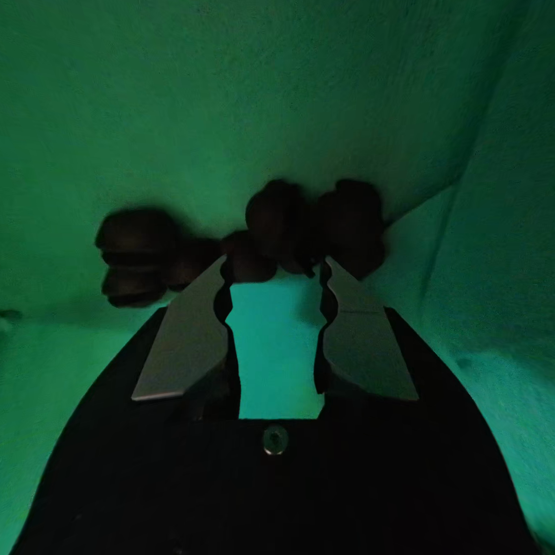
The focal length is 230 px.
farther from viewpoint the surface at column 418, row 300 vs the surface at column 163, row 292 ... The surface at column 163, row 292
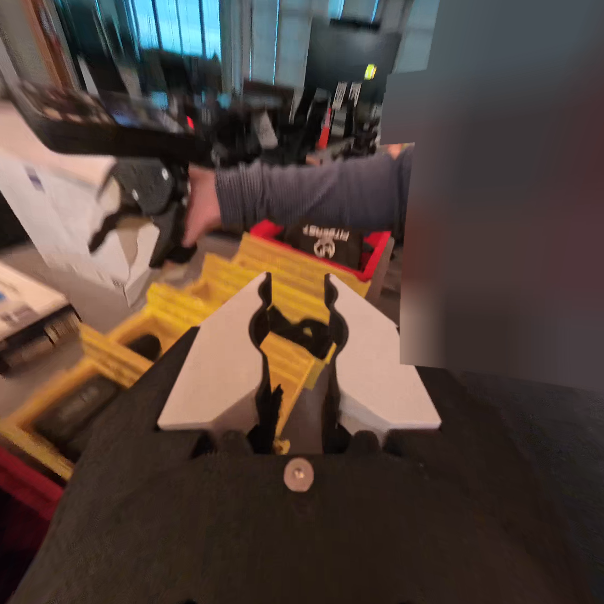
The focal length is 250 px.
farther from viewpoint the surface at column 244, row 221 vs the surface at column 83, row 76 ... The surface at column 83, row 76
